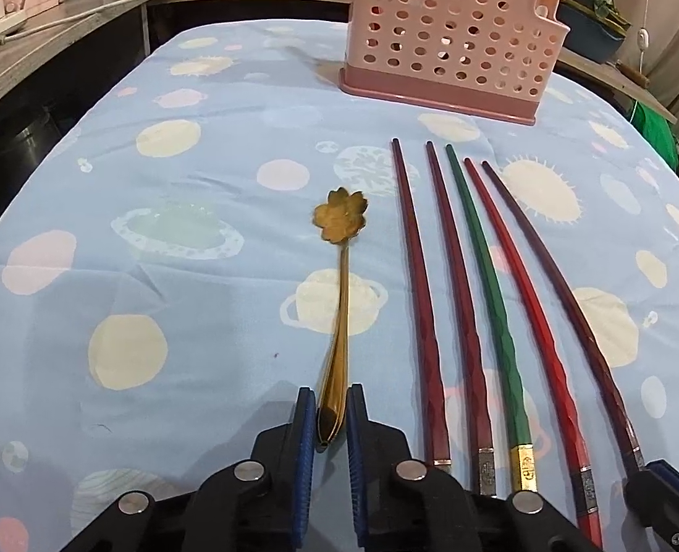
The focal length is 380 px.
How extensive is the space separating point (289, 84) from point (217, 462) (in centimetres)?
28.2

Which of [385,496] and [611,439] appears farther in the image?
[611,439]

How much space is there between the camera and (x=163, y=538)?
0.193 feet

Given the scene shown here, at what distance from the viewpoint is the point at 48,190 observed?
183 mm

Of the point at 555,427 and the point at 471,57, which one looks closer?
the point at 555,427

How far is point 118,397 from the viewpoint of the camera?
0.118 m

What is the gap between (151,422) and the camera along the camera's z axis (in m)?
0.115

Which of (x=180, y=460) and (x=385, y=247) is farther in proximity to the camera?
(x=385, y=247)

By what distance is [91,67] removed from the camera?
0.422 meters

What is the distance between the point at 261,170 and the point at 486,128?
0.187 m

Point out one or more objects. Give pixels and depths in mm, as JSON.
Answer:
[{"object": "spoon", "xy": [340, 217], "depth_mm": 185}, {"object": "counter", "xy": [181, 292], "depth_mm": 151}, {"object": "perforated basket", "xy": [446, 39], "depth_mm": 248}]

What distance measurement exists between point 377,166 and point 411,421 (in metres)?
0.151

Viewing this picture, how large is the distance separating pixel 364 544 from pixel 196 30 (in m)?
0.546

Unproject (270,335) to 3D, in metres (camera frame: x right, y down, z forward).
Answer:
(-0.027, 0.023, 0.144)

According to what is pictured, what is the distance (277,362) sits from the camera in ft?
0.450

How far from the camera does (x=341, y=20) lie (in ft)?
1.691

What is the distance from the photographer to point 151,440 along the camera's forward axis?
0.111 metres

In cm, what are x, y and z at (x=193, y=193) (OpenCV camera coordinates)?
(-7.8, -4.5, 18.9)
